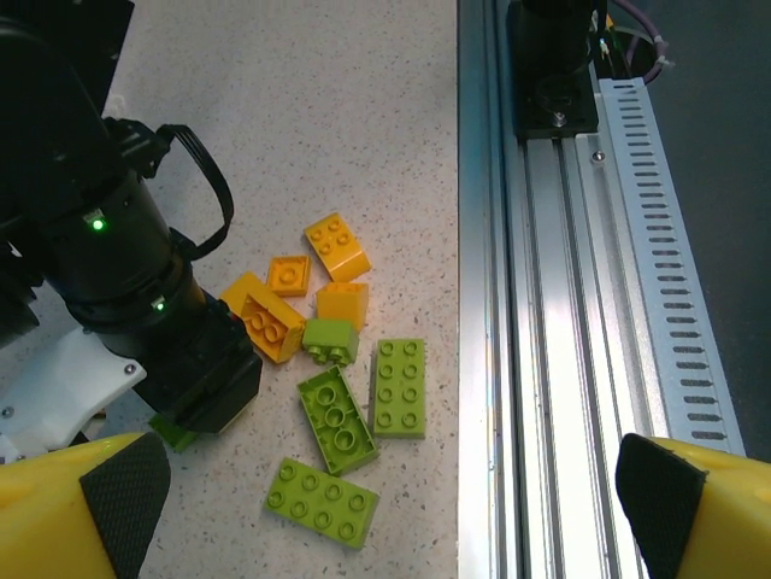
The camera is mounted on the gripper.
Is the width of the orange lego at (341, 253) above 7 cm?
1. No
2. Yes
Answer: 1
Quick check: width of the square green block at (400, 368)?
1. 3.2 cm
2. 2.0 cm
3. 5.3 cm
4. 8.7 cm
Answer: 1
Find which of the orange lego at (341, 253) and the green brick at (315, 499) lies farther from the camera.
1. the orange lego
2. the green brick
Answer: 1
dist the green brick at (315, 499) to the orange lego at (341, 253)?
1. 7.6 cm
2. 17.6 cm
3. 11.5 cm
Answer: 2
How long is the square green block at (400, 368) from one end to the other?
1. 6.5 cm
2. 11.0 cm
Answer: 1
